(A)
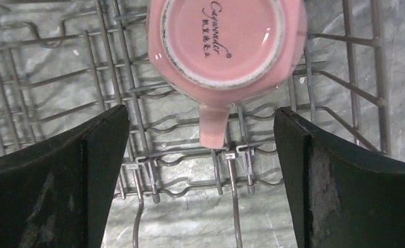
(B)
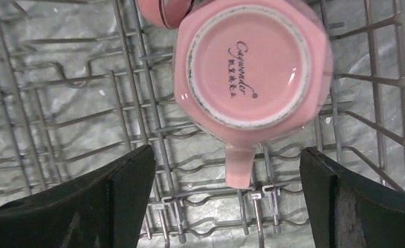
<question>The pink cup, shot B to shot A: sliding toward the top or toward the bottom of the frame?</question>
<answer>Toward the top.</answer>
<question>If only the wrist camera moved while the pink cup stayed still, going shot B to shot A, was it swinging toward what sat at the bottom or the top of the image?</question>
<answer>The bottom.</answer>
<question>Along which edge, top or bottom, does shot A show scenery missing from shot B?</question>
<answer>Bottom.</answer>
